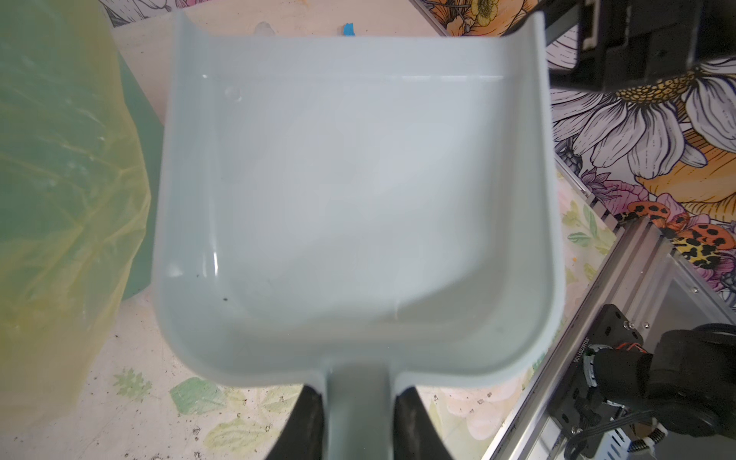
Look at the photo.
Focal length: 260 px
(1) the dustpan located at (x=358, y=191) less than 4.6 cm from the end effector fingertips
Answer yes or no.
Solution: No.
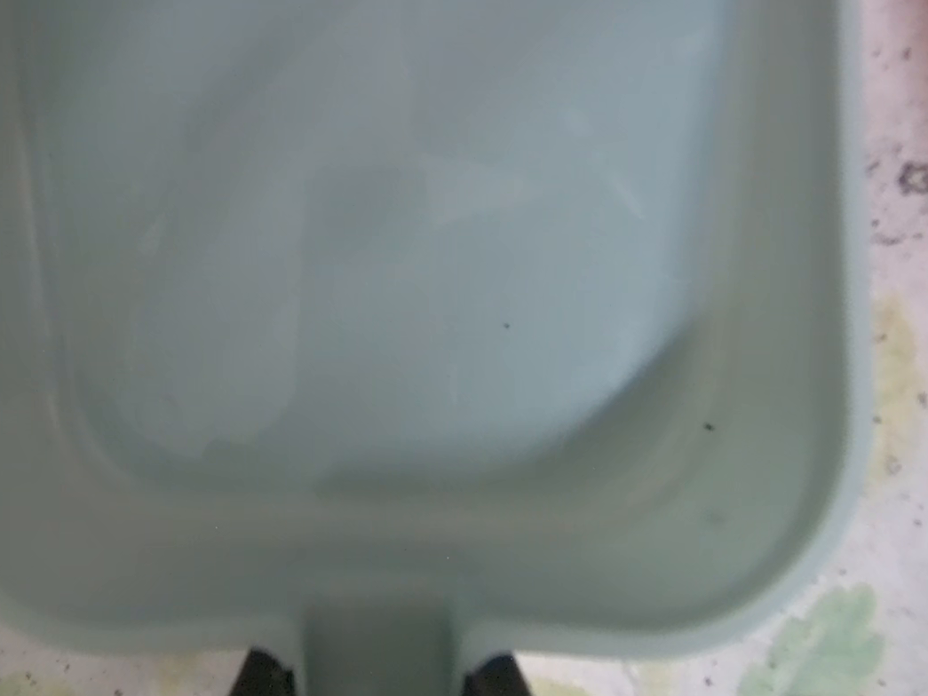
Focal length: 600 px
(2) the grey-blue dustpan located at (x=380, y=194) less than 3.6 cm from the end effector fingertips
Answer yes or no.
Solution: No.
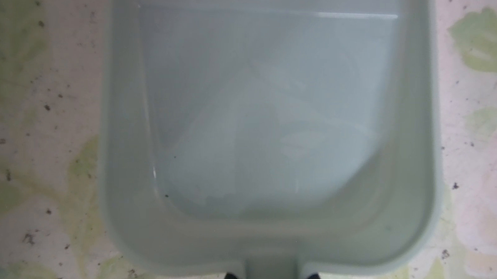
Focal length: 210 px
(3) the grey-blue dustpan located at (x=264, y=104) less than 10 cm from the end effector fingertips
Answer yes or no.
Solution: Yes.
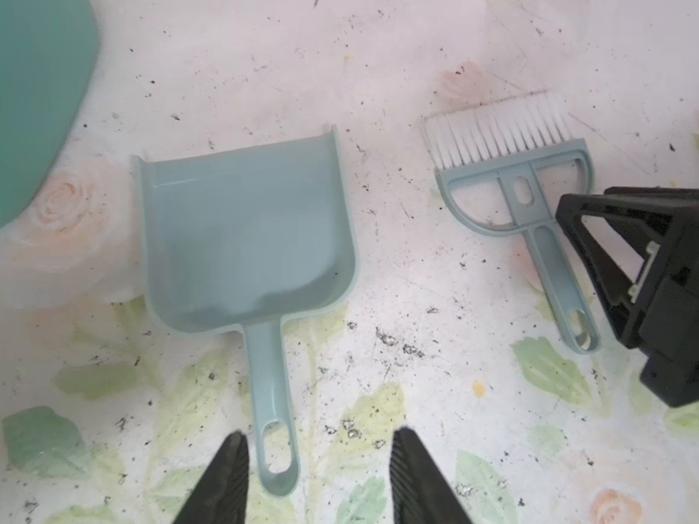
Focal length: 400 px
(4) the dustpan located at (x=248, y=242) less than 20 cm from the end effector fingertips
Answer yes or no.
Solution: Yes.
